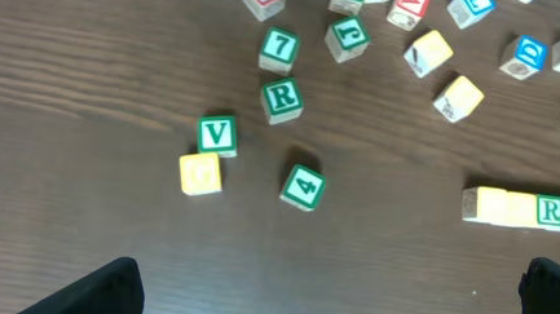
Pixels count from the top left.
Question: Find: distance between gripper tips and the plain yellow block at x=198, y=164. Reply in plain English.
Answer: 27.0 cm from the fingertips.

